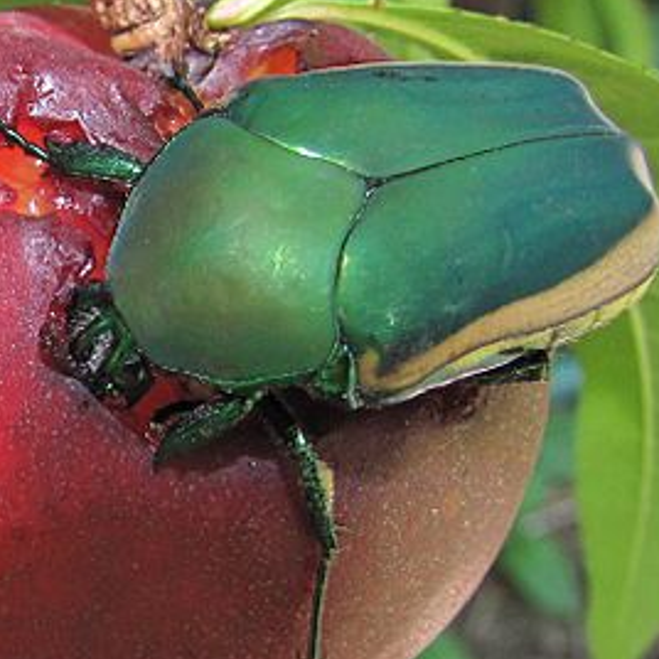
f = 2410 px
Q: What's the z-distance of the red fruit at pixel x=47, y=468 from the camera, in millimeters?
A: 130 millimetres
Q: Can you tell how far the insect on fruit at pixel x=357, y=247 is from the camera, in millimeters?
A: 131 millimetres
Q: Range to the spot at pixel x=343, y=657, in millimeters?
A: 141 millimetres
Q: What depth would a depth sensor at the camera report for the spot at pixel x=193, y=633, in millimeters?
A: 135 millimetres
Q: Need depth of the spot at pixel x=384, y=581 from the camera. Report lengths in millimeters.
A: 138 millimetres
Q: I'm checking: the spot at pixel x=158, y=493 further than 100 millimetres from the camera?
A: yes
